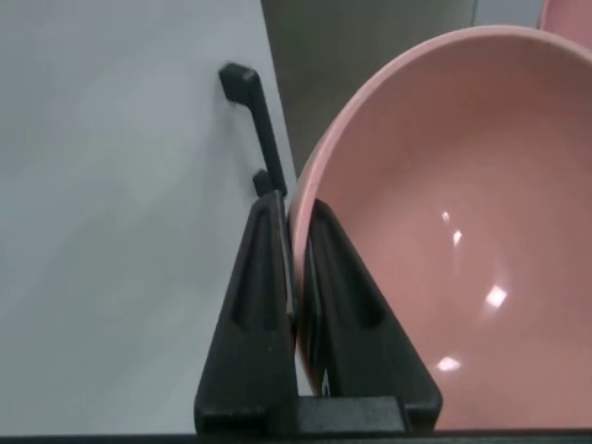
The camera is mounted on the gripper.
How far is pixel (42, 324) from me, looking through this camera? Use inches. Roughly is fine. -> around 7in
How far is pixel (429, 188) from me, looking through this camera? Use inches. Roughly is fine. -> around 6in
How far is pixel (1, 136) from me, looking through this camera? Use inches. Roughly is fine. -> around 6in
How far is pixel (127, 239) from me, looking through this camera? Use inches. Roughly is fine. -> around 8in
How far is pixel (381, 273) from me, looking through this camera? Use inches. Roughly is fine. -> around 6in
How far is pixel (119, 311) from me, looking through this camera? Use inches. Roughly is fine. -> around 9in
